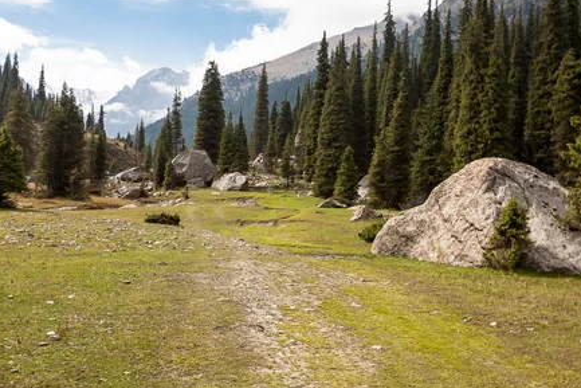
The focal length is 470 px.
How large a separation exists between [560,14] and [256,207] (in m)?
50.9

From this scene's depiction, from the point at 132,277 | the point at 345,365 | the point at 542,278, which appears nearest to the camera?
the point at 345,365

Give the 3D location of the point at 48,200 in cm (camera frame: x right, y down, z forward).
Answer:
(-3668, 102, 7093)

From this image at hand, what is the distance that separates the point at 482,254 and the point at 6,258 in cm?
2303

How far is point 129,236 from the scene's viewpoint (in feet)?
100

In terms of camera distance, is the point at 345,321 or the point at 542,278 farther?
the point at 542,278

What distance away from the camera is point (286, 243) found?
33.9m

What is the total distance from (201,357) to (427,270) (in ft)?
51.8

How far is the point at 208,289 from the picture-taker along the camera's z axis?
1810 cm

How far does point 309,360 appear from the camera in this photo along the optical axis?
11.9 metres

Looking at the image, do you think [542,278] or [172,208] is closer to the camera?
[542,278]

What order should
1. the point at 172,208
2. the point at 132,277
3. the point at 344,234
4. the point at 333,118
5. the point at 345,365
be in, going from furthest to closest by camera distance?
1. the point at 333,118
2. the point at 172,208
3. the point at 344,234
4. the point at 132,277
5. the point at 345,365

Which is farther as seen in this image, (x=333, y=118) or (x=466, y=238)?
(x=333, y=118)

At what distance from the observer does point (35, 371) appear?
950cm

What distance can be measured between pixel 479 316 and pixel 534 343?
2589 millimetres

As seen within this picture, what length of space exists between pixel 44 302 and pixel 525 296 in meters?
17.8

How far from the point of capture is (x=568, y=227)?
2475 centimetres

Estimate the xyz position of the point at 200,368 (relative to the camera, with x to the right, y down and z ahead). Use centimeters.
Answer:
(-204, 395, 1068)

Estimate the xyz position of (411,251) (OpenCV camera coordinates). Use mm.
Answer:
(7294, 3484, 28578)

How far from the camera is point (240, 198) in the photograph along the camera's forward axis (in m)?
71.9

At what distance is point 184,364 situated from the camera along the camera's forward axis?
10782mm

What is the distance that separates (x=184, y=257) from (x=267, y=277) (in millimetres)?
5967

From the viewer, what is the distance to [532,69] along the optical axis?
251ft
